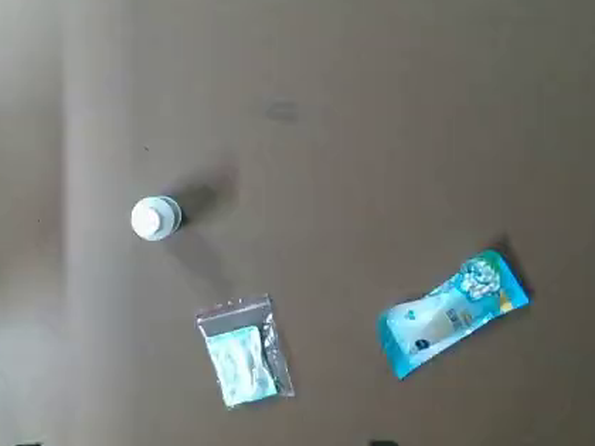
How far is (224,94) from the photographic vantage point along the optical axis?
62.3cm

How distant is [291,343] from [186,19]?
390mm

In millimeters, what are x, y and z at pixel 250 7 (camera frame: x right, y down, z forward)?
(-54, -238, 618)

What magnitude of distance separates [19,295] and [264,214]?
310 mm

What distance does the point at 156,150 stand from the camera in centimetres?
62.2

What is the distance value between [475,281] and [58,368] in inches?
19.83

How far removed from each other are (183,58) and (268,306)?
29.9cm

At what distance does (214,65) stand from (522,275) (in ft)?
1.398

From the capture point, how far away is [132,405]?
25.25 inches

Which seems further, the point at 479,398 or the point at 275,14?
the point at 479,398

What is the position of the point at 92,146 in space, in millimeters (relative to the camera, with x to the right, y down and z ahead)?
(-236, -88, 617)

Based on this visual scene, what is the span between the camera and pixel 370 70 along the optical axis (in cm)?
63.1

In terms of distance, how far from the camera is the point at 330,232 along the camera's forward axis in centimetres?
64.1

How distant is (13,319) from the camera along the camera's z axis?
2.051 feet

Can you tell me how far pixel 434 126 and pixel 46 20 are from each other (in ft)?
1.488

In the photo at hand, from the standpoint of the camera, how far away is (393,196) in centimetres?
64.3

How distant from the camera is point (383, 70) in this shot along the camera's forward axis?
63.2 centimetres

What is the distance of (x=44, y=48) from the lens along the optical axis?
23.87 inches

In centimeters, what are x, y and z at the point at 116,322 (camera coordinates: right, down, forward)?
(-21.6, 11.9, 63.3)

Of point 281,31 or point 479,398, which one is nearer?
point 281,31
